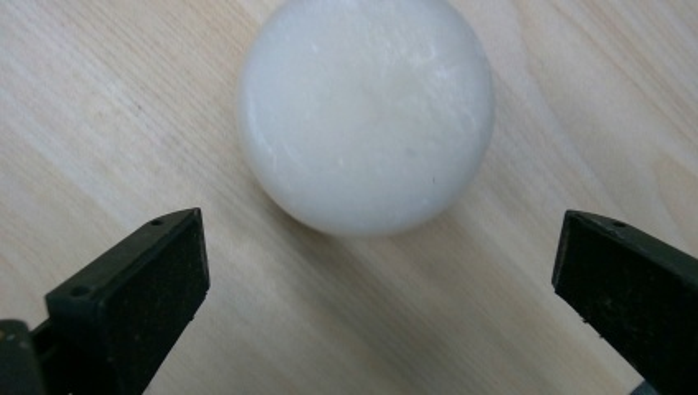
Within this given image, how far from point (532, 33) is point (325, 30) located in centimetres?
7.7

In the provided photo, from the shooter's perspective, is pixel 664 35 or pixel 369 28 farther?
pixel 664 35

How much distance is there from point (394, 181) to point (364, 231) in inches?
0.58

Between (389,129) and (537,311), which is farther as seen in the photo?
(537,311)

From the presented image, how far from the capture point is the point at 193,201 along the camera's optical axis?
122 mm

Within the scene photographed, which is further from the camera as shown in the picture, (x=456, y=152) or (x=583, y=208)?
(x=583, y=208)

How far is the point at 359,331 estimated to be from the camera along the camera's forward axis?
128 mm

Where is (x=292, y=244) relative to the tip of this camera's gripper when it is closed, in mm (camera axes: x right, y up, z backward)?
(-28, -10, -12)

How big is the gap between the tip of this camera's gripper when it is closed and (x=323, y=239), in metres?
0.02

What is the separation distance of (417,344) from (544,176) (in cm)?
7.5

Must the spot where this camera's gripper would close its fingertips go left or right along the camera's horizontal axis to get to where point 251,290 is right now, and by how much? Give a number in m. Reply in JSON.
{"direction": "left", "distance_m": 0.043}

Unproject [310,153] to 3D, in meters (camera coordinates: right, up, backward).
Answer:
(-0.009, 0.010, -0.086)

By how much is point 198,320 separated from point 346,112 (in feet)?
0.30

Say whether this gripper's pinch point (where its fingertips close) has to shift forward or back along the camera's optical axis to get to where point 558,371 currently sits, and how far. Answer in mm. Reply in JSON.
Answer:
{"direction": "forward", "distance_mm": 19}

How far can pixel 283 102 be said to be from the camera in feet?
0.28

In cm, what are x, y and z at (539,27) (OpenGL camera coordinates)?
(6.4, 5.7, -11.9)

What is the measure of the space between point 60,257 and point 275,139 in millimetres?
96

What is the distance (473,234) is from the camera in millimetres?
126

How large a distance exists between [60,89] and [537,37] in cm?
16.0

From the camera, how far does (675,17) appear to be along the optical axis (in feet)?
0.39

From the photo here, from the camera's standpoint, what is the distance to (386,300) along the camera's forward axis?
127 millimetres

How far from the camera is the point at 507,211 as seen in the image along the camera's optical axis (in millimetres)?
125

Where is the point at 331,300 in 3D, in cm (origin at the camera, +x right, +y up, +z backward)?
(-0.6, -3.7, -12.7)

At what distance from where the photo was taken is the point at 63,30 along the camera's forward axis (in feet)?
0.38

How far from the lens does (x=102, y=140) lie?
4.69 inches
